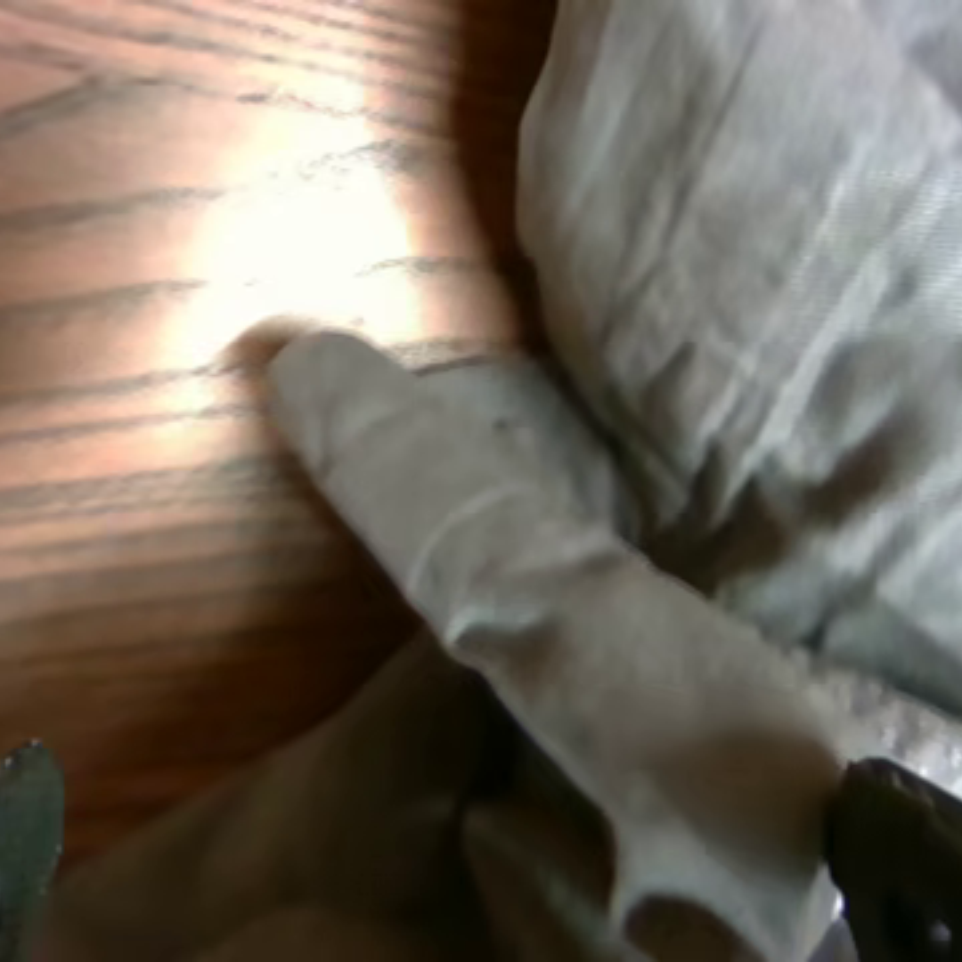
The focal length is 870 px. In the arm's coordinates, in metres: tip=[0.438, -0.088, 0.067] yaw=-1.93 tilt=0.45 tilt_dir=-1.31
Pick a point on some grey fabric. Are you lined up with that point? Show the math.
Grey fabric: at (885, 519)
Spot straight below the gripper: (301, 585)
Error right in the image ≈ 0.081 m
Error up in the image ≈ 0.020 m
Image right, in the arm's axes = (cos(yaw), sin(yaw)) = (cos(-1.93), sin(-1.93)) = (-0.352, -0.936)
Image up, in the arm's axes = (-sin(yaw), cos(yaw)) = (0.936, -0.352)
Move = error right · image right + error up · image up = 0.081 · (-0.352, -0.936) + 0.020 · (0.936, -0.352) = (-0.010, -0.083) m
Goal = tip + move = (0.438, -0.088) + (-0.010, -0.083) = (0.428, -0.171) m
Distance to move = √((-0.010)² + (-0.083)²) = 0.084 m
Lined up (within 0.02 m)? 0.084 ≥ 0.02, so no
